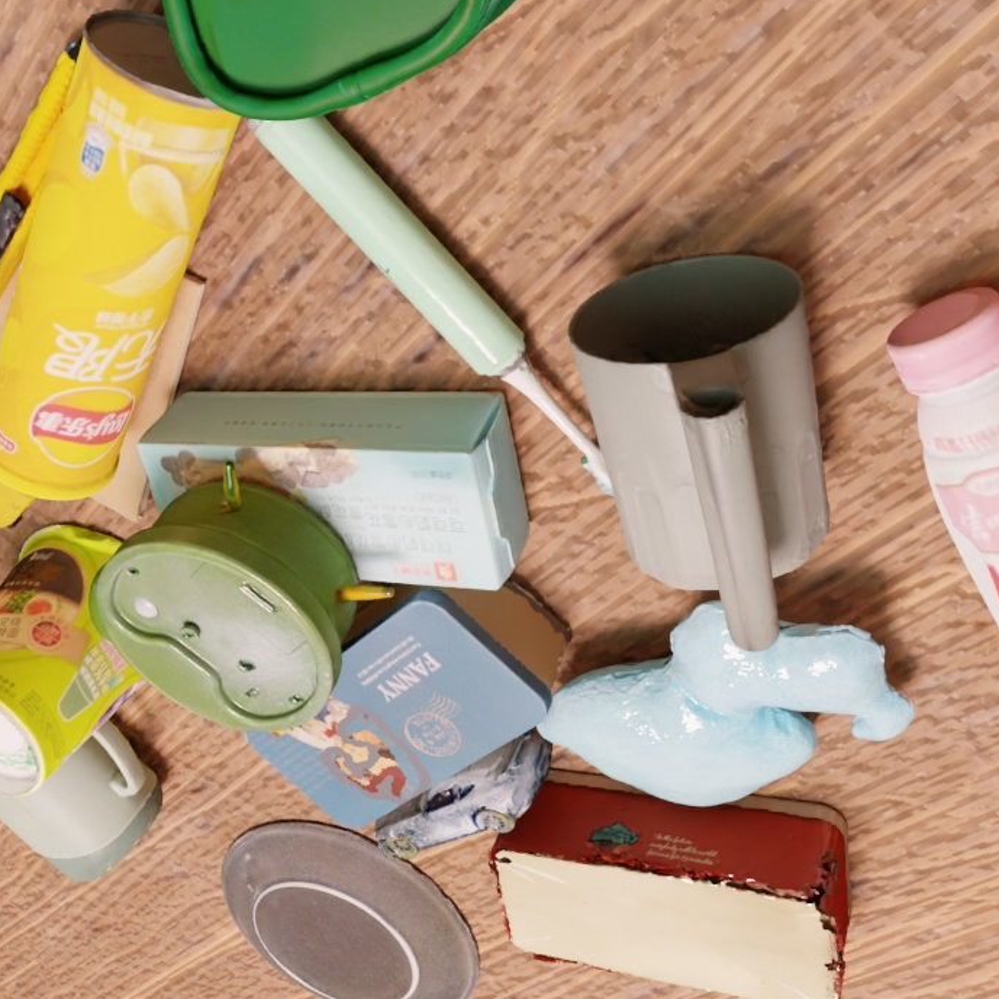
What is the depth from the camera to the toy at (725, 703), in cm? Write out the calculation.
Edge pixels: (575, 754), (871, 637)
Actual span across the line of sight ≈ 14.4 cm
Apparent span = √((871 - 575)² + (754 - 637)²) = 318 px
Focal length ≈ 1330 px
Depth = focal length · actual span / apparent span = 1330 · 14.4 / 318 = 60.2 cm
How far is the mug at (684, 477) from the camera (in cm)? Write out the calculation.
Edge pixels: (689, 258), (744, 650)
Actual span across the line of sight ≈ 14.5 cm
Apparent span = √((744 - 689)² + (650 - 258)²) = 396 px
Depth = focal length · actual span / apparent span = 1330 · 14.5 / 396 = 48.7 cm
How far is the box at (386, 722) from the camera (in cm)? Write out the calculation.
Edge pixels: (526, 591), (318, 808)
Actual span across the line of sight ≈ 15.0 cm
Apparent span = √((526 - 318)² + (808 - 591)²) = 301 px
Depth = focal length · actual span / apparent span = 1330 · 15.0 / 301 = 66.3 cm
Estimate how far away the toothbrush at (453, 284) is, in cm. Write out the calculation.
Edge pixels: (264, 121), (613, 492)
Actual span across the line of sight ≈ 21.2 cm
Apparent span = √((613 - 264)² + (492 - 121)²) = 509 px
Depth = focal length · actual span / apparent span = 1330 · 21.2 / 509 = 55.4 cm
